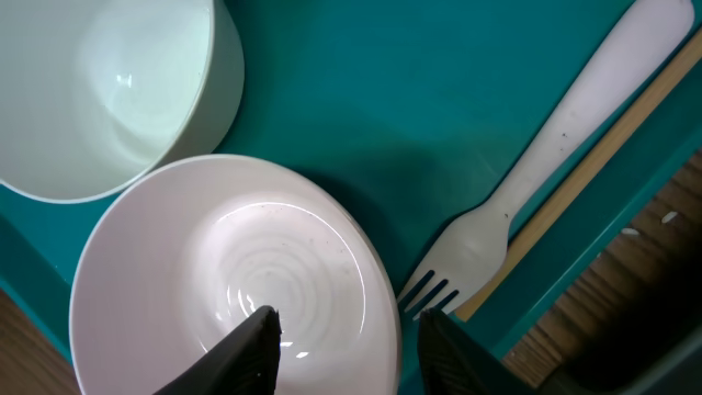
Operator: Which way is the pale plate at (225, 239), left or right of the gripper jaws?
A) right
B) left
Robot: B)
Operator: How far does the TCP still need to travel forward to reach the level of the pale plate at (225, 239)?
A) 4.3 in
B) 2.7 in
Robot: B)
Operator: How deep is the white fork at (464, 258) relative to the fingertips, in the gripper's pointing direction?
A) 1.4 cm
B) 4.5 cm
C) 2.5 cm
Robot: B)
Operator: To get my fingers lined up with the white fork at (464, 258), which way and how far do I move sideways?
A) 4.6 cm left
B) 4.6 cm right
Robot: B)
